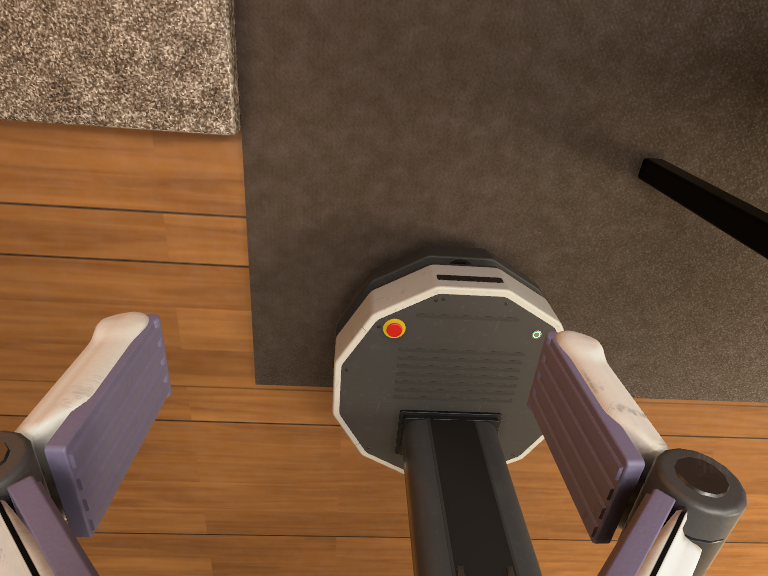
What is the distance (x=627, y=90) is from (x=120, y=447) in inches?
48.58

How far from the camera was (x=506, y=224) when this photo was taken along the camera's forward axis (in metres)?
1.237

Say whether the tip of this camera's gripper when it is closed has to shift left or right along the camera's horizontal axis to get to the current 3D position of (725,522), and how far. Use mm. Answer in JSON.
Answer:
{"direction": "right", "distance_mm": 65}

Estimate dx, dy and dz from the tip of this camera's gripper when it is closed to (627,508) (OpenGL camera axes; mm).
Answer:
(58, -27, 29)

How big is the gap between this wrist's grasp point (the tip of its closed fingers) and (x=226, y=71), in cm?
101.7

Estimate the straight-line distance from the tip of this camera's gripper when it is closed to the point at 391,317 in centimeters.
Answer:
92.6

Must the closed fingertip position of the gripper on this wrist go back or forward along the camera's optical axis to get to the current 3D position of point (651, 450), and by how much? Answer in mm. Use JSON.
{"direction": "back", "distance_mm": 36}

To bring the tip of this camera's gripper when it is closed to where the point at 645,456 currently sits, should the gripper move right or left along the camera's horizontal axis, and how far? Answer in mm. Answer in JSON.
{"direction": "right", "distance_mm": 58}

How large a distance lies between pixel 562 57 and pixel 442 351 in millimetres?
663

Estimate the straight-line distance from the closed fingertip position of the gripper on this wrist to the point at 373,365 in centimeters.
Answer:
99.4

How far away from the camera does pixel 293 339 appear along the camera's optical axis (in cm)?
137.5

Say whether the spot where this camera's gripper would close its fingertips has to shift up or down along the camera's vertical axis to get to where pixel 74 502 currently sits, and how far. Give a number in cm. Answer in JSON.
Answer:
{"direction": "down", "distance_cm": 2.0}

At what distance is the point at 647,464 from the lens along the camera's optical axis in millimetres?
100

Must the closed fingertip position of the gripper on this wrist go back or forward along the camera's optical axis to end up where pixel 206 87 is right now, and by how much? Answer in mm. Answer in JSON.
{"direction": "forward", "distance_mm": 878}

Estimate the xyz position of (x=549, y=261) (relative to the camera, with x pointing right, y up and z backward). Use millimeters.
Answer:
(417, 67, -1290)

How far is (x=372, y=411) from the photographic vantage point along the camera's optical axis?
1180mm

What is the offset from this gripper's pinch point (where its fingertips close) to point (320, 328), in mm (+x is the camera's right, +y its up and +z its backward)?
(-161, -89, -1226)

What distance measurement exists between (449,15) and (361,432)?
0.922 metres

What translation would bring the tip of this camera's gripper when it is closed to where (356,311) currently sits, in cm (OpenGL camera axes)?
(-5.5, -3.5, -102.7)

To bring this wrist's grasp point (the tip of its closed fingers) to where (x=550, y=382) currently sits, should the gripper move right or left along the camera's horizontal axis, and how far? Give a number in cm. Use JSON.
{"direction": "right", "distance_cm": 4.9}
